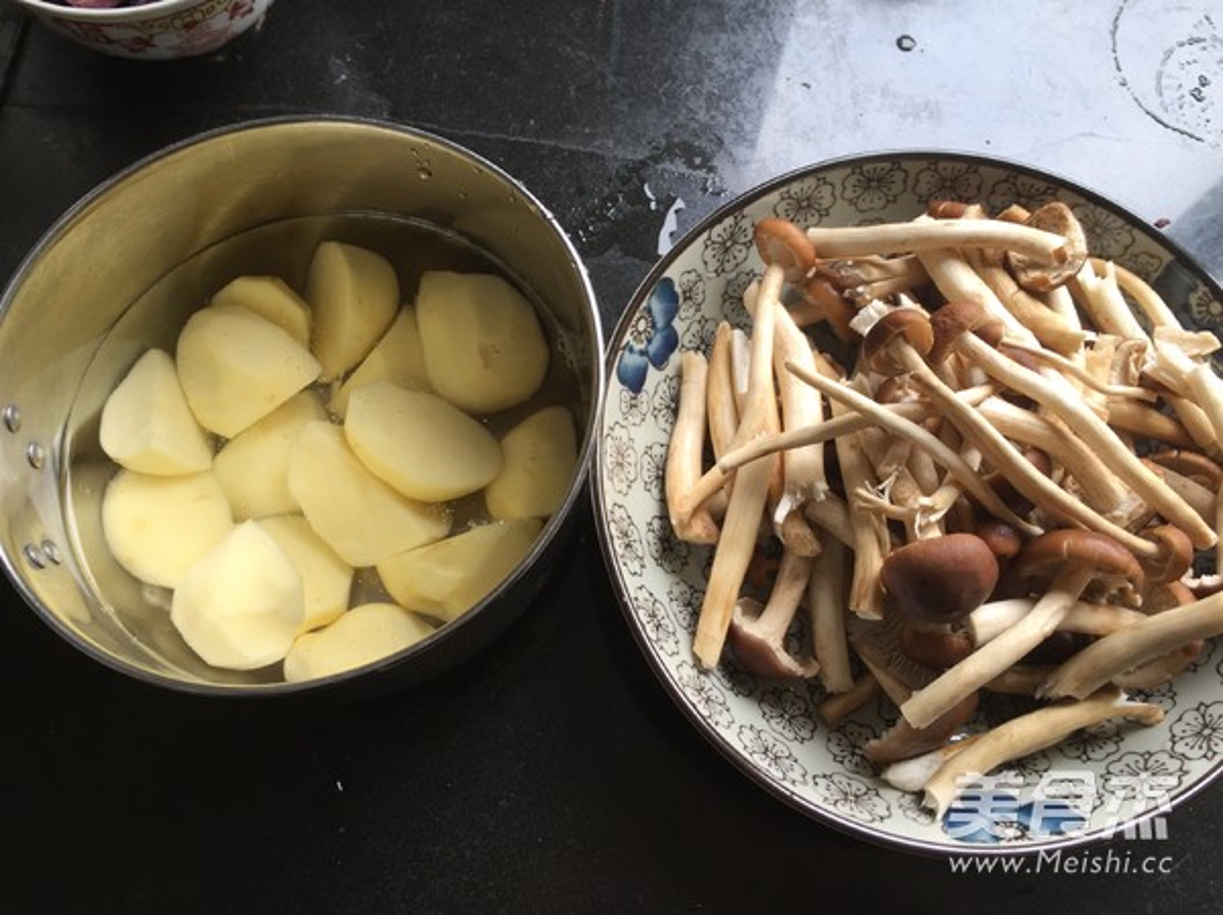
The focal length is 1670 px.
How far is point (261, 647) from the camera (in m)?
0.53
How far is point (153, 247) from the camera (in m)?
0.57
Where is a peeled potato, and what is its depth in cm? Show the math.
Location: (355, 502)
Endpoints: (292, 453), (414, 547)
Apparent size = √((414 - 292)² + (547 - 453)²) = 154 px
Real size ≈ 5.1 cm
Distance from the camera = focal length × real size / apparent size = 1670 × 5.1 / 154 = 55.3 cm
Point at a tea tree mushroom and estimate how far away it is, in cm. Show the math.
Location: (742, 481)
Endpoints: (710, 665), (779, 270)
Apparent size = √((779 - 710)² + (665 - 270)²) = 401 px
Real size ≈ 12.9 cm
Distance from the camera = focal length × real size / apparent size = 1670 × 12.9 / 401 = 53.7 cm
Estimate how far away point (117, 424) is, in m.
0.57
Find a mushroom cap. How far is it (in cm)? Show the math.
Location: (1081, 555)
Endpoints: (1020, 551), (1142, 571)
Apparent size = √((1142 - 1020)² + (571 - 551)²) = 124 px
Real size ≈ 3.8 cm
Distance from the camera = focal length × real size / apparent size = 1670 × 3.8 / 124 = 51.2 cm
